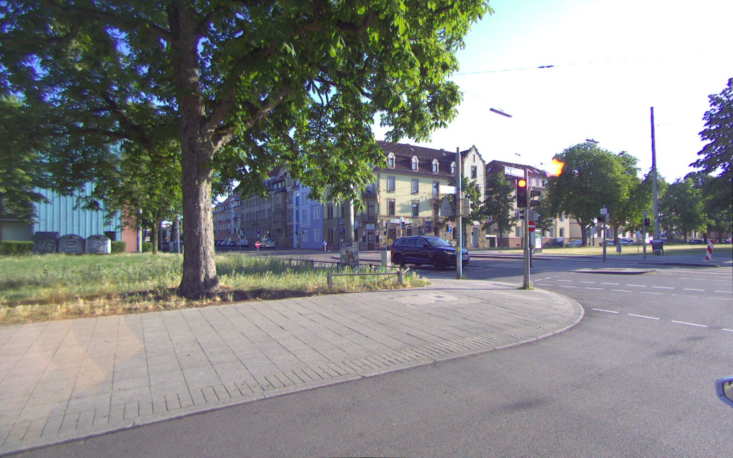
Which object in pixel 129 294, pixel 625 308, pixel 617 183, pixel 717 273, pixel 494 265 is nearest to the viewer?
pixel 129 294

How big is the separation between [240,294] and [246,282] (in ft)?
2.98

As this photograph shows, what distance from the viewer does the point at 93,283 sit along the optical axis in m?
9.03

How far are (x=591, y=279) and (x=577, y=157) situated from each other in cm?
5353

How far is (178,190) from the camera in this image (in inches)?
302

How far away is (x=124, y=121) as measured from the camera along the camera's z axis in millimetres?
9962

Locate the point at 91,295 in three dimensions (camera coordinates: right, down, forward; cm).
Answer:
(-515, 114, 696)

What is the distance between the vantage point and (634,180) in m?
60.9

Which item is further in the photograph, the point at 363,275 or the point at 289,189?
the point at 289,189

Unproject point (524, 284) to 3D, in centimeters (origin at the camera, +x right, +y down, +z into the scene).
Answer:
(453, 148, 1096)

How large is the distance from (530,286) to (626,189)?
65.5 metres

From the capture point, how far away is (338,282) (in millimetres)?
9275

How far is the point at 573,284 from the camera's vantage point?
11.6m

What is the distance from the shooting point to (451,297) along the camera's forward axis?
830 cm

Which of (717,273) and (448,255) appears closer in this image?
(717,273)

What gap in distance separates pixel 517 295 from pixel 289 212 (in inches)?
2867

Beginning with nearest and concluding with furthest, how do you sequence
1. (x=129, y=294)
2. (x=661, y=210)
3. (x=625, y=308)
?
1. (x=129, y=294)
2. (x=625, y=308)
3. (x=661, y=210)

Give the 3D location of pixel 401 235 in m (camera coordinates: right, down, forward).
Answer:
(4.95, 0.50, 57.90)

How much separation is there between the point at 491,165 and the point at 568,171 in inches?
725

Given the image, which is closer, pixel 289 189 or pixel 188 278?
pixel 188 278

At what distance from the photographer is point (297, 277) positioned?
10.3m

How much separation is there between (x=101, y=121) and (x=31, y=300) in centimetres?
475

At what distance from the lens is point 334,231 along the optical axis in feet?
205
